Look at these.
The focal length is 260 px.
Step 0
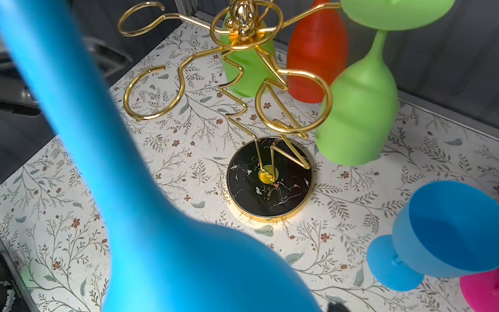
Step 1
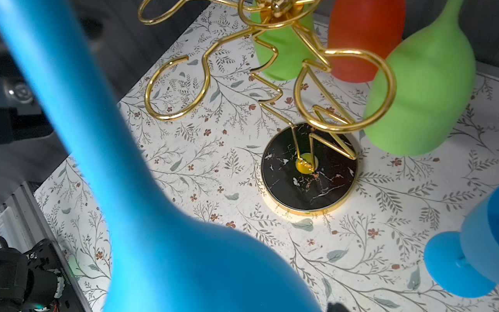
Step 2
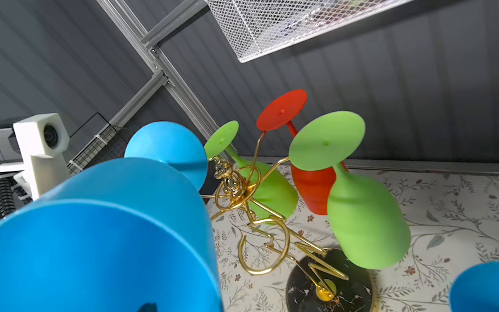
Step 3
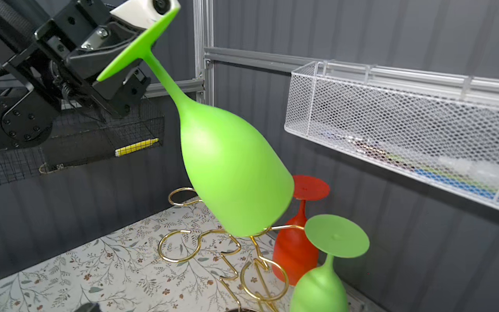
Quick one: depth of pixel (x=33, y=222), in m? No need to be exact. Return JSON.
{"answer_m": 0.65}
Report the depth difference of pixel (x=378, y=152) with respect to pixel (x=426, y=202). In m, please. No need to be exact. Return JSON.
{"answer_m": -0.07}
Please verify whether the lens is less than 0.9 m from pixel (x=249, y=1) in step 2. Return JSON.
{"answer": true}
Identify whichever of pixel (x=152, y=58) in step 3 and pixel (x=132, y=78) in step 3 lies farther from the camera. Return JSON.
{"answer": "pixel (x=132, y=78) in step 3"}
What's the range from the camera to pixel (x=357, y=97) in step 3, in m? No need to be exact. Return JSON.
{"answer_m": 0.43}
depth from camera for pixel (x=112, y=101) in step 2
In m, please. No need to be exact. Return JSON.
{"answer_m": 0.72}
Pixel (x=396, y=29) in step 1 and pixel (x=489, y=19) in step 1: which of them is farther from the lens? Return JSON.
{"answer": "pixel (x=489, y=19) in step 1"}
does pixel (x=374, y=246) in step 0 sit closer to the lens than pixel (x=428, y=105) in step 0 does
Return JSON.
{"answer": true}
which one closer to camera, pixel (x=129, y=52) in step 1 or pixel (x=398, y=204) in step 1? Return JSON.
{"answer": "pixel (x=398, y=204) in step 1"}
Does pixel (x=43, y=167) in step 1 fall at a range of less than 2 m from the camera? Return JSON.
{"answer": true}
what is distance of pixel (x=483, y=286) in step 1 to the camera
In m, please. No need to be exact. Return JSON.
{"answer_m": 0.33}
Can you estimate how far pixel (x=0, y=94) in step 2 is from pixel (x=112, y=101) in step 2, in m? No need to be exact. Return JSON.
{"answer_m": 0.24}
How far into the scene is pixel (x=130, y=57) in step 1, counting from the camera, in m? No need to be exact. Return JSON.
{"answer_m": 0.70}
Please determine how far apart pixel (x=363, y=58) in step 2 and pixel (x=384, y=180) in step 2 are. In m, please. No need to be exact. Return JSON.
{"answer_m": 0.24}
